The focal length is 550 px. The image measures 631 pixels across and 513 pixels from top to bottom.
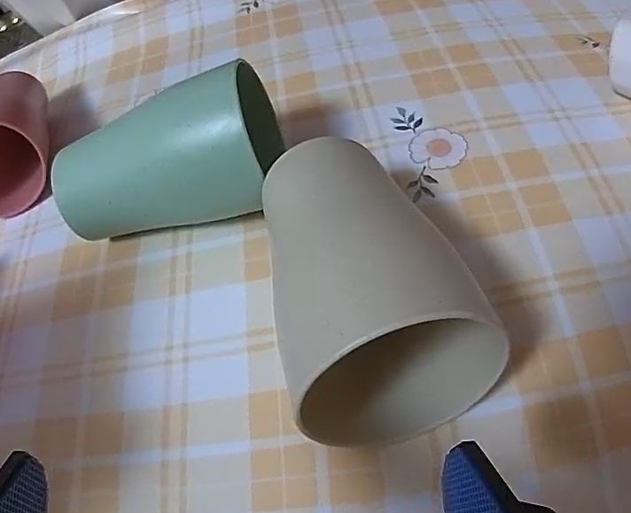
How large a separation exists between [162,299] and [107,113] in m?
0.179

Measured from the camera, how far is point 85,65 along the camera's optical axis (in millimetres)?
412

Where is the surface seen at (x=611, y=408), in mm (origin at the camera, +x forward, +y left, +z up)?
(180, -114, -53)

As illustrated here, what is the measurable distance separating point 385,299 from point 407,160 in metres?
0.143

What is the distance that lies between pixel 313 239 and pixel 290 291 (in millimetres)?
18

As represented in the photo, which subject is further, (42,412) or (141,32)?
(141,32)

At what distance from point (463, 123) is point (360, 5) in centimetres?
15.4

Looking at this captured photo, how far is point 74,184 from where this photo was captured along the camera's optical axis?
0.791 ft

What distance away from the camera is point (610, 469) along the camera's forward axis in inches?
6.59

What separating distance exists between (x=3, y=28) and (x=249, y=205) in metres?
0.623

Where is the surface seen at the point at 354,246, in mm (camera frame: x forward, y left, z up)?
(166, -12, 3)

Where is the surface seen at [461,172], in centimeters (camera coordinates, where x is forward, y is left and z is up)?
(26.2, -7.2, 4.2)

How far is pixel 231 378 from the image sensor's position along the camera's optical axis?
21.8 centimetres

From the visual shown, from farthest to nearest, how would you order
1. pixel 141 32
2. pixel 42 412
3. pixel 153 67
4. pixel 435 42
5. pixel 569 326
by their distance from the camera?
pixel 141 32 → pixel 153 67 → pixel 435 42 → pixel 42 412 → pixel 569 326

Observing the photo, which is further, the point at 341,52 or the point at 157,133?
the point at 341,52

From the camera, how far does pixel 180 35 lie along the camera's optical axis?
15.86 inches

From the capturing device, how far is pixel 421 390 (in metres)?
0.193

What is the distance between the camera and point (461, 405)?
186mm

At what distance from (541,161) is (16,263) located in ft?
0.967

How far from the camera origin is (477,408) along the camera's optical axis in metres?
0.192

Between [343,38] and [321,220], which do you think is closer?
[321,220]

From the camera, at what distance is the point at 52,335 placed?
250 mm

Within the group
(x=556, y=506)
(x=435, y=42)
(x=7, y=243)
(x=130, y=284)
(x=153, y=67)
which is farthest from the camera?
(x=153, y=67)
